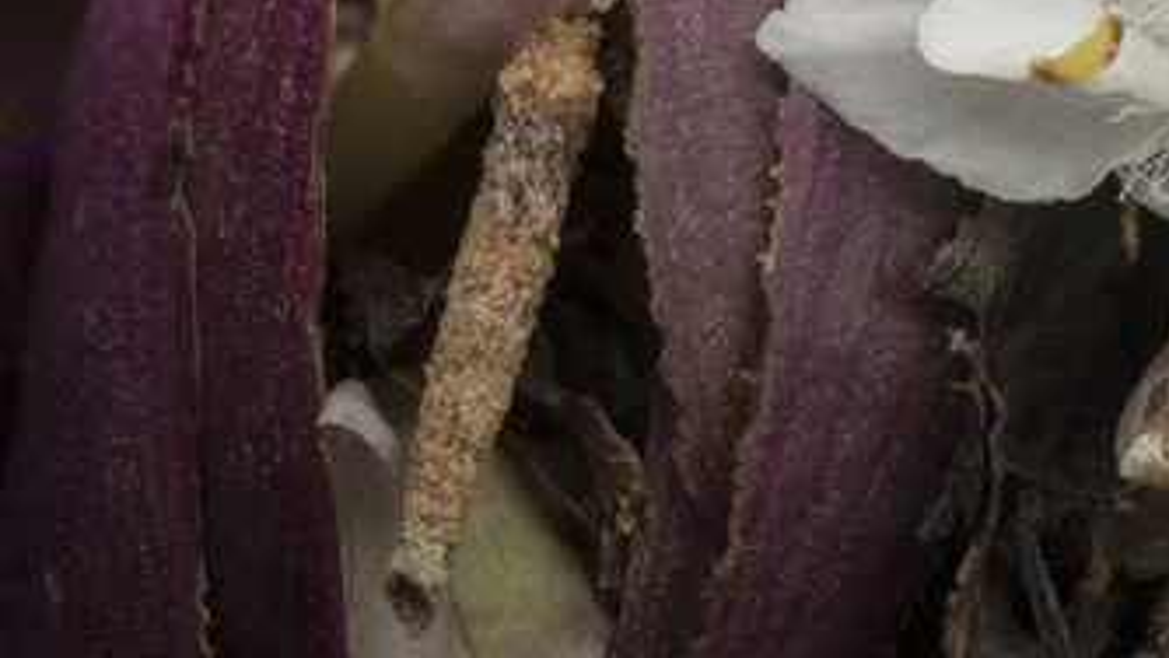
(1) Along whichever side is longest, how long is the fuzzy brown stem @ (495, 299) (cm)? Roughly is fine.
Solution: 1
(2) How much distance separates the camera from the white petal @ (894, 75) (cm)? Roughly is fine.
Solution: 7
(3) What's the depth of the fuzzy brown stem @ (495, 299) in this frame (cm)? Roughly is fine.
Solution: 7
